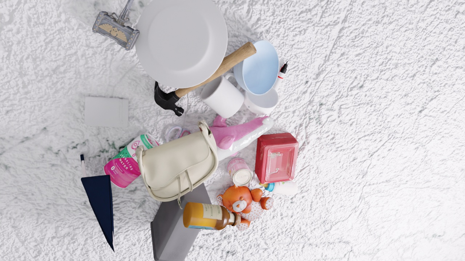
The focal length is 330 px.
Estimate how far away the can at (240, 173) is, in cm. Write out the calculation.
Edges: (232, 158), (246, 184)
Physical size ≈ 9.7 cm
Size in the image = sqrt((246 - 232)^2 + (184 - 158)^2) = 30 px
Depth = focal length * physical size / size in the image = 330 * 9.7 / 30 = 106.7 cm
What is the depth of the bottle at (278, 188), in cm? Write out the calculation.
Edges: (264, 189), (297, 186)
Physical size ≈ 11.6 cm
Size in the image = sqrt((297 - 264)^2 + (189 - 186)^2) = 33 px
Depth = focal length * physical size / size in the image = 330 * 11.6 / 33 = 116.0 cm
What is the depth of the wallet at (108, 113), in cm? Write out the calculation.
Edges: (84, 111), (128, 111)
Physical size ≈ 12.2 cm
Size in the image = 128 - 84 = 44 px
Depth = focal length * physical size / size in the image = 330 * 12.2 / 44 = 91.5 cm
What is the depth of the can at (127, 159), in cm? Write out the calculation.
Edges: (110, 180), (156, 140)
Physical size ≈ 17.7 cm
Size in the image = sqrt((156 - 110)^2 + (180 - 140)^2) = 61 px
Depth = focal length * physical size / size in the image = 330 * 17.7 / 61 = 95.8 cm
